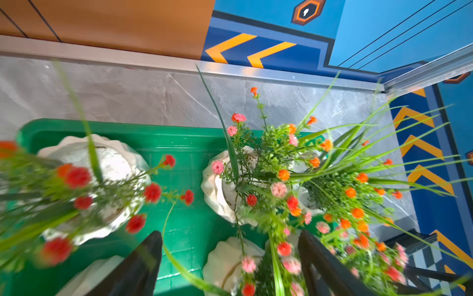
The gripper needs to line up with the pot at (225, 261); what side-to-side move does that take?
0.8 centimeters to the left
What's the depth of the pot at (225, 261) in this frame?
Approximately 20.1 centimeters
